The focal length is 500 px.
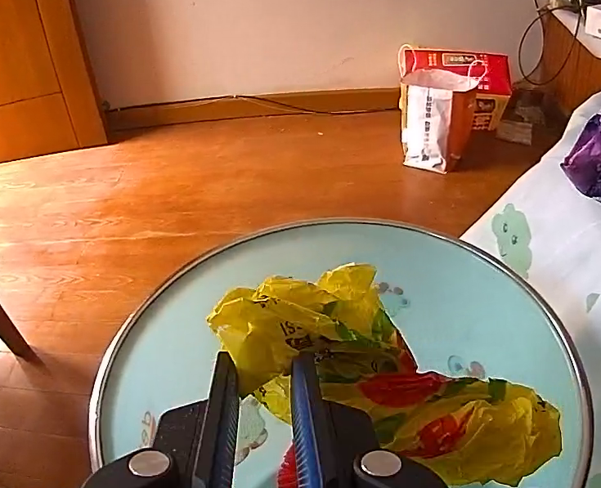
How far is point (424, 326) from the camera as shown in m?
0.304

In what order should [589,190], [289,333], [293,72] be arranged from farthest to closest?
[293,72], [589,190], [289,333]

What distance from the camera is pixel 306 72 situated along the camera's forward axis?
65.26 inches

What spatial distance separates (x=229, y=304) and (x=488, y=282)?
175 millimetres

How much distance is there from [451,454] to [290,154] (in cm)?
144.9

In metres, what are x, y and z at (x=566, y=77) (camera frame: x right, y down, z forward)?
(0.875, -0.538, 1.422)

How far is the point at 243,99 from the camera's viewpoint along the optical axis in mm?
1699

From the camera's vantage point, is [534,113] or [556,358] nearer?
[556,358]

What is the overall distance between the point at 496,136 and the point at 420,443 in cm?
160.8

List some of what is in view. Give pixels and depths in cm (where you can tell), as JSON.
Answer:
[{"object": "crumpled yellow plastic bag", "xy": [368, 359], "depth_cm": 13.2}, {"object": "red scrap", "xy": [287, 463]}, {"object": "light blue bin", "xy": [506, 271], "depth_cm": 24.4}]

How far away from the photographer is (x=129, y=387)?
0.215 meters

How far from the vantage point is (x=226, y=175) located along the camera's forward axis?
1.467 m

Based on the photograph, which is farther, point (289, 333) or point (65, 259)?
point (65, 259)

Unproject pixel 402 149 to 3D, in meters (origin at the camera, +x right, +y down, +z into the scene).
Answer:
(0.316, -0.287, 1.514)

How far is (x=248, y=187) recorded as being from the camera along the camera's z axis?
55.80 inches

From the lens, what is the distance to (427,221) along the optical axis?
1260 mm

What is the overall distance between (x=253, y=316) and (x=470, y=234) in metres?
0.333

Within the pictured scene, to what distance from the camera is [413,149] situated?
4.601 ft
